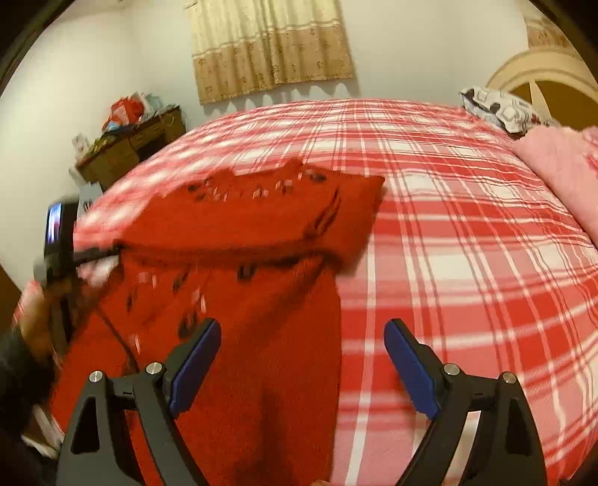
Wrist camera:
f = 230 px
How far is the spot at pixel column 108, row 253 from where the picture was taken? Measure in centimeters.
around 28.2 cm
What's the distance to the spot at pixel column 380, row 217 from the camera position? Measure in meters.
around 0.268 m
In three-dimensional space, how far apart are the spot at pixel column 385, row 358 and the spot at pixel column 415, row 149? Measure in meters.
around 0.427 m
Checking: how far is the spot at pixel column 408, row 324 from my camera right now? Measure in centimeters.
around 16.4 cm
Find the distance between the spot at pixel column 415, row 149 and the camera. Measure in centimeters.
around 40.0 cm
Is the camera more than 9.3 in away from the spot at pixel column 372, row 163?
yes
